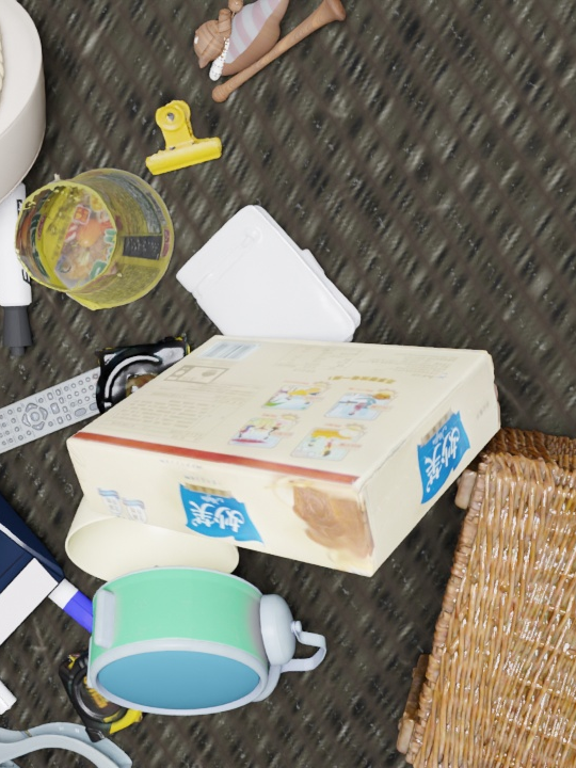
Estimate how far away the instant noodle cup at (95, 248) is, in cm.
65.9
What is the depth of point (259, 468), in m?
0.55
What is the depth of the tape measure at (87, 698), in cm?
74.1
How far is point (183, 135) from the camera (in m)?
0.66
